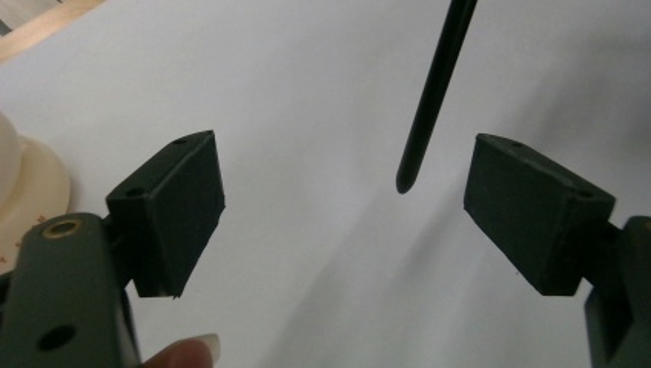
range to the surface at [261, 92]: 23.2 cm.
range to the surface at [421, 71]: 22.8 cm.
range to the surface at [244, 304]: 15.7 cm.
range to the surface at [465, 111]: 20.6 cm.
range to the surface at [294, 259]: 16.7 cm.
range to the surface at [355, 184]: 18.6 cm.
